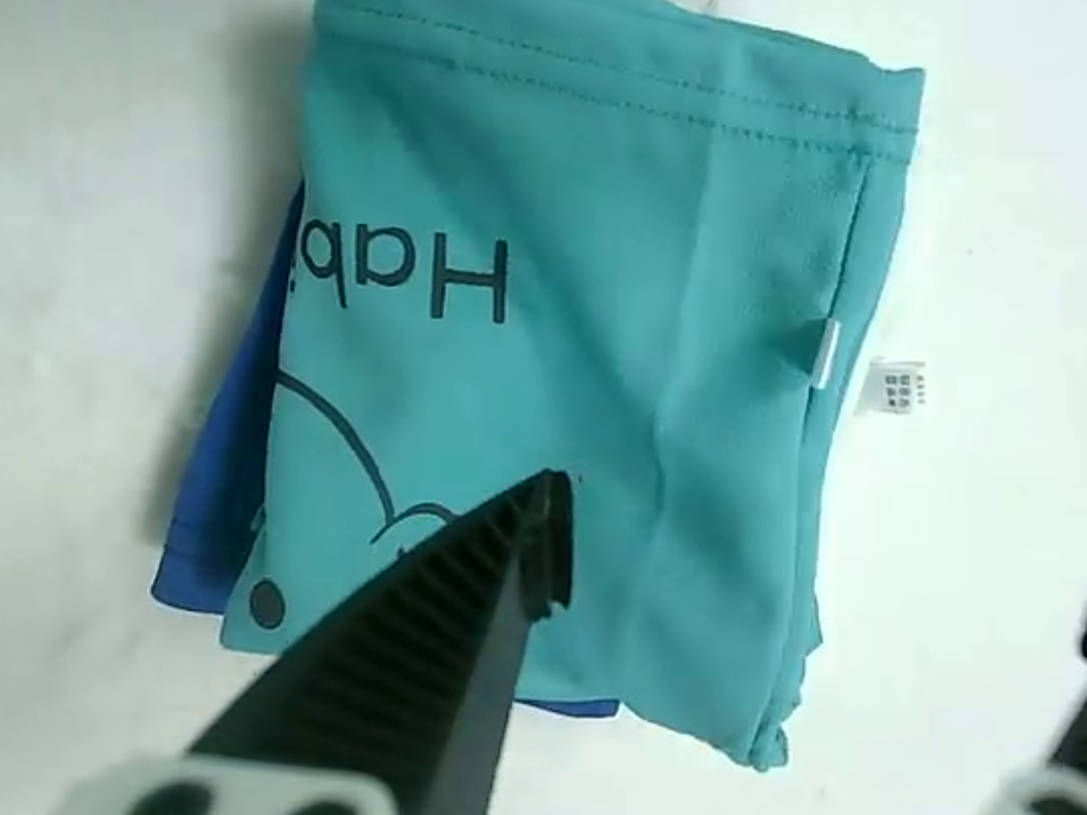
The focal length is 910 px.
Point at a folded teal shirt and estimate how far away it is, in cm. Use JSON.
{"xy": [632, 305], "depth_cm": 19.7}
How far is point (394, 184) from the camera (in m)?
0.196
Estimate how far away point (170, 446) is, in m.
0.236
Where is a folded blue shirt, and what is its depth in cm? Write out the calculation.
Pixel: (218, 509)
Edge pixels: (190, 610), (302, 203)
Apparent size = √((302 - 190)² + (610 - 203)²) = 422 px
Actual size ≈ 10.3 cm
Distance from the camera = focal length × actual size / apparent size = 910 × 10.3 / 422 = 22.2 cm
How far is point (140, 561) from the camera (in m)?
0.240
